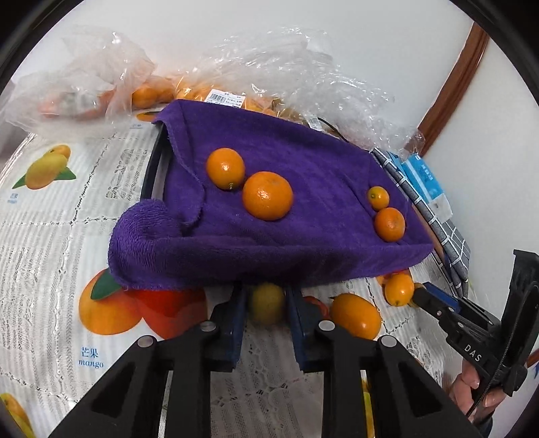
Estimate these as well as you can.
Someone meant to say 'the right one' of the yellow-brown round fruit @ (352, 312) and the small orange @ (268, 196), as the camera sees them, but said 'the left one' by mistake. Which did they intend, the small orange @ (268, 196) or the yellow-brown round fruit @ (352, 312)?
the yellow-brown round fruit
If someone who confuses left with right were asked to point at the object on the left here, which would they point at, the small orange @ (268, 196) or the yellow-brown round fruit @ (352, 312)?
the yellow-brown round fruit
